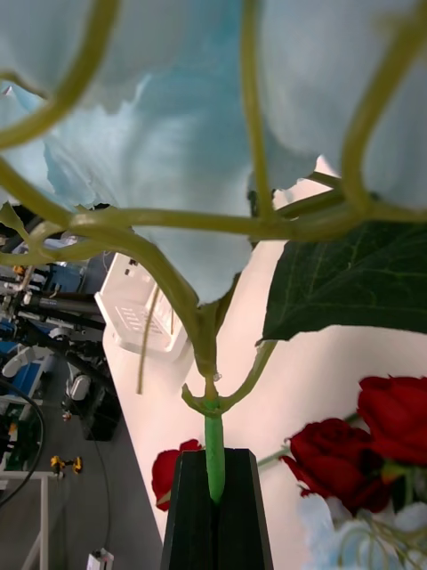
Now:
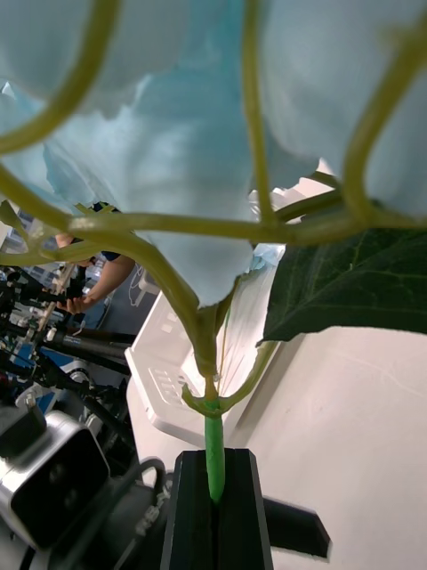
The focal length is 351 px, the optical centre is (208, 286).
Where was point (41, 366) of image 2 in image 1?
[21, 328]
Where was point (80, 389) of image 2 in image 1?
[61, 346]
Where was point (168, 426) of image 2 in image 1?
[131, 343]
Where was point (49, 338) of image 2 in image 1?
[26, 302]
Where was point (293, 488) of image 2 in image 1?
[229, 375]
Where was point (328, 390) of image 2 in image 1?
[252, 299]
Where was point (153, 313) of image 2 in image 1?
[116, 261]
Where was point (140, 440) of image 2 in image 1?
[117, 373]
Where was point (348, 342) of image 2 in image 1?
[265, 260]
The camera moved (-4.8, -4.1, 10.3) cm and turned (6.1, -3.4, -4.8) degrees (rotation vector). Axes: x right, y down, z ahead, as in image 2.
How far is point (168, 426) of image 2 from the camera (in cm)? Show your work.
In image 1: (131, 343)
Lens distortion: small
Without the rotation = (131, 343) rotated by (-6.1, 3.4, 4.8) degrees = (145, 375)
Shift in y = 375 - 426 = -51 px
Pixels from centre = 375 - 286 = 89 px
Depth = (focal length × move down - pixels from centre × move ahead) / shift = (351 × (-4.1) - 89 × 10.3) / (-51) = (-1439.1 - 916.7) / (-51) = -2355.8 / (-51) = 46.2 cm
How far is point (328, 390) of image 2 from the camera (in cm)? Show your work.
In image 1: (252, 299)
Lens distortion: small
Without the rotation = (252, 299) rotated by (-6.1, 3.4, 4.8) degrees = (271, 342)
Shift in x = 271 - 328 = -57 px
Pixels from centre = 271 - 208 = 63 px
Depth = (focal length × move right - pixels from centre × move ahead) / shift = (351 × (-4.8) - 63 × 10.3) / (-57) = (-1684.8 - 648.9) / (-57) = -2333.7 / (-57) = 40.9 cm
